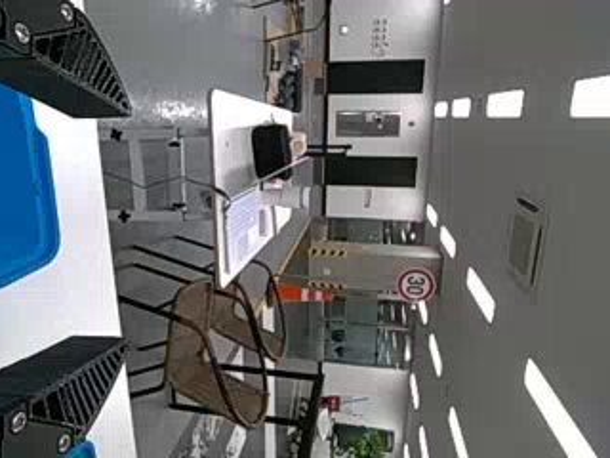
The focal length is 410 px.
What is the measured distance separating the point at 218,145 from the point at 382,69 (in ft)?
28.162

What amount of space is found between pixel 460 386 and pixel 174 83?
20.307 ft

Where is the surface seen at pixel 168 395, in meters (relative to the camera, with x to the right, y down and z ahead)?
(-0.847, 1.036, 2.502)

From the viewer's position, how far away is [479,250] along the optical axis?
5.948 m

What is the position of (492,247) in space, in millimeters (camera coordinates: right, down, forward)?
(2378, 231, 5398)

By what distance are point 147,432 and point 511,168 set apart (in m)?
4.525

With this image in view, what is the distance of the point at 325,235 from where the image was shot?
10556mm

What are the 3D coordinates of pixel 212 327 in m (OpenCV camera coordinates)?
(-0.475, 0.502, 2.082)

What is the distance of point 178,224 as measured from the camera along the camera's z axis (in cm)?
252.4

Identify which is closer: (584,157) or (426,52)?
(584,157)

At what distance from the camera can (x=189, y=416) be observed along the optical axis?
2.853 meters

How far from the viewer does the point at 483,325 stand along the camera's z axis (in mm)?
5599

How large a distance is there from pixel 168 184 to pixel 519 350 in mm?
3916

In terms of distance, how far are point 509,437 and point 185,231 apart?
411.0cm

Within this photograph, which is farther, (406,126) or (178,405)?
(406,126)

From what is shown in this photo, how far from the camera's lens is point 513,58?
4.929 m

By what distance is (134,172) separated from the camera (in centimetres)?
134.9

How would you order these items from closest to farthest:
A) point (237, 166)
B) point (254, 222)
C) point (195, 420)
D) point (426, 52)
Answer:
point (237, 166)
point (254, 222)
point (195, 420)
point (426, 52)

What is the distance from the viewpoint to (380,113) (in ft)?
30.566

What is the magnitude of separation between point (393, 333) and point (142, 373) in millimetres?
10264

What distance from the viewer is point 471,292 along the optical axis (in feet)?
20.178

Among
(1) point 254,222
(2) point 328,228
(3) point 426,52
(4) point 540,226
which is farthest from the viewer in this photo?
(2) point 328,228

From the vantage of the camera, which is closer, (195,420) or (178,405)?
(178,405)
